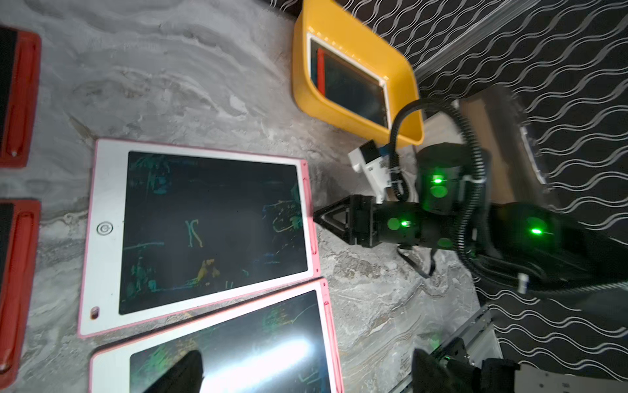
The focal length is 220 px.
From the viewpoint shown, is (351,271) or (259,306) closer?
(259,306)

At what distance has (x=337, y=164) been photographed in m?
0.42

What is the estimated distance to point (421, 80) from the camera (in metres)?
0.78

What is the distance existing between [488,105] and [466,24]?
0.892ft

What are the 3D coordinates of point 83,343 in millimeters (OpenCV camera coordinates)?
(-226, 147, 219)

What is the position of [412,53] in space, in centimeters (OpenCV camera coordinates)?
(33.0, -39.9, 70.0)

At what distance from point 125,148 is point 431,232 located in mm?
362

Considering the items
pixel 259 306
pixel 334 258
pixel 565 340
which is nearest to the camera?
pixel 259 306

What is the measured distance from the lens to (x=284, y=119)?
0.37m

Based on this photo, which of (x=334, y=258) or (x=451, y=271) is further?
(x=451, y=271)

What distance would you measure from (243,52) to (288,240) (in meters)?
0.28

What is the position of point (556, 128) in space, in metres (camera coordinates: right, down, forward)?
(0.603, -0.132, 0.532)

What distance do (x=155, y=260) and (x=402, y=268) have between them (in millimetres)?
460

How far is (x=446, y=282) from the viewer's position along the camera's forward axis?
23.07 inches

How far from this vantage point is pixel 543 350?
55.3 cm

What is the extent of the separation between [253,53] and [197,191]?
8.84 inches

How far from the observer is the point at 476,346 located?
0.56m

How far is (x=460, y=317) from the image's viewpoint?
0.59m

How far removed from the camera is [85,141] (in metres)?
0.23

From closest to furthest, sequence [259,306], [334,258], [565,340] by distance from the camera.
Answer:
[259,306] < [334,258] < [565,340]

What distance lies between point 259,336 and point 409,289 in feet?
1.16

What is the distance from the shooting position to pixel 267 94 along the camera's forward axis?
1.176 ft

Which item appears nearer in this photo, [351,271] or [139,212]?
[139,212]
